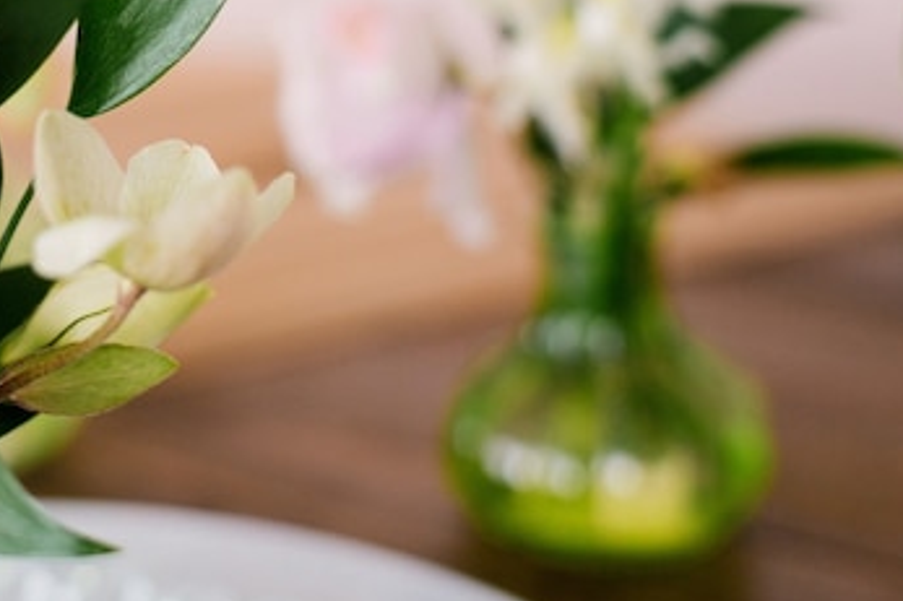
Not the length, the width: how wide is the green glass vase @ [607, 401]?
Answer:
around 8.5 centimetres
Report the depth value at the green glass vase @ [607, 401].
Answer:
around 79.8 centimetres
